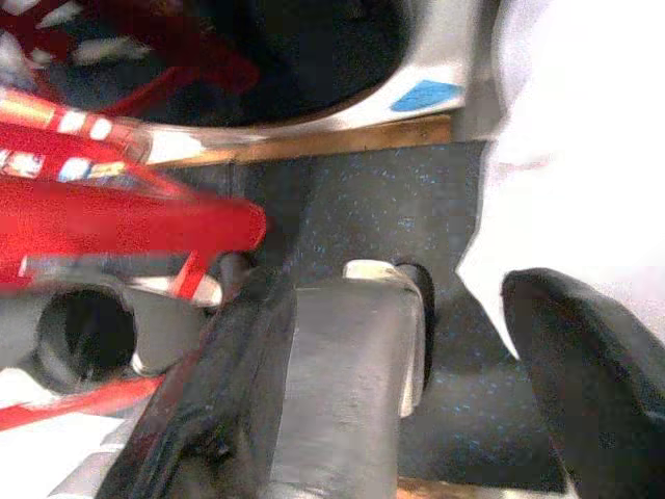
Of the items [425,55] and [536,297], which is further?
[425,55]

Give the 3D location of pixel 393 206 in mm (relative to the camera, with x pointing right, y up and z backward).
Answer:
(84, 48, -620)

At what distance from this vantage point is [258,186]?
2.241ft

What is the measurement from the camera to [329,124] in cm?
65.3

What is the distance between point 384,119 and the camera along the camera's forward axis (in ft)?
2.14

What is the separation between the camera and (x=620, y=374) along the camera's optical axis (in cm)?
6.1

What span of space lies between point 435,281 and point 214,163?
16.21 inches

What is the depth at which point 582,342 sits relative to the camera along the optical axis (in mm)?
70

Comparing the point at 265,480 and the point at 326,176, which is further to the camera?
the point at 326,176

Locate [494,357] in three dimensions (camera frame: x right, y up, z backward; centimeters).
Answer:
(21.8, -16.4, -58.0)

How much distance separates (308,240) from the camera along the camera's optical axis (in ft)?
2.15

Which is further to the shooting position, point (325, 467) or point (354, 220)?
point (354, 220)

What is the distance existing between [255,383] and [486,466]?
639mm

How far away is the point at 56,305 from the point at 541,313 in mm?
342

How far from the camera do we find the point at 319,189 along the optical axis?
2.136ft

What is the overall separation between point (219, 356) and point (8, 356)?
0.33 m

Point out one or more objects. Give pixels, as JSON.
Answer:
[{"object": "red basket", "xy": [126, 222]}]

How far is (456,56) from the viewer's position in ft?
1.62
